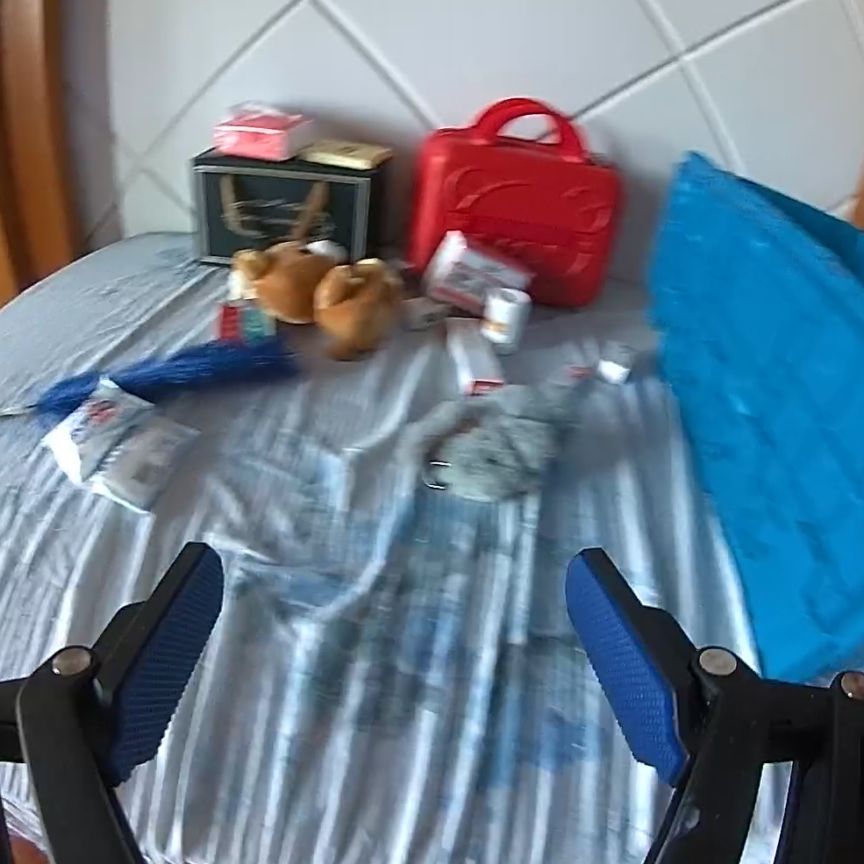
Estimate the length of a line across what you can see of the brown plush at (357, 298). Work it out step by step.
Physical size ≈ 10.5 cm
Endpoints: (350, 266), (370, 351)
Size in the image = sqrt((370 - 350)^2 + (351 - 266)^2) = 87 px
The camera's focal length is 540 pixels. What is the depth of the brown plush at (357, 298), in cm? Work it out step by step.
Distance = focal length * physical size / size in the image = 540 * 10.5 / 87 = 65.2 cm
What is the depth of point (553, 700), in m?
0.342
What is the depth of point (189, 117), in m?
0.765
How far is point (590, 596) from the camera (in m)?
0.098
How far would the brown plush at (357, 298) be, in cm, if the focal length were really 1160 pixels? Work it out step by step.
Distance = focal length * physical size / size in the image = 1160 * 10.5 / 87 = 140.0 cm
